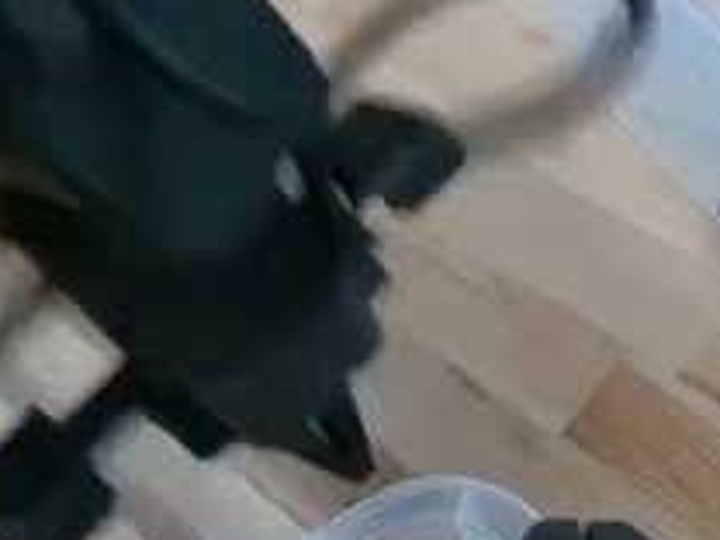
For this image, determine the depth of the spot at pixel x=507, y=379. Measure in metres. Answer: about 0.431 m
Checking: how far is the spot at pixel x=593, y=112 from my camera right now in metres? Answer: about 0.480 m
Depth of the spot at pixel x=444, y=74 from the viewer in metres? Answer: about 0.519 m
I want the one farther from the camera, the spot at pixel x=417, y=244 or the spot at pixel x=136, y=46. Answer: the spot at pixel x=417, y=244
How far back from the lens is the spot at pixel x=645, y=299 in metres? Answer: about 0.428 m
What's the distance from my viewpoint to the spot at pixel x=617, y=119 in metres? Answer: about 0.474 m
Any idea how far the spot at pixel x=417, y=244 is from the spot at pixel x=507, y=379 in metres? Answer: about 0.077 m
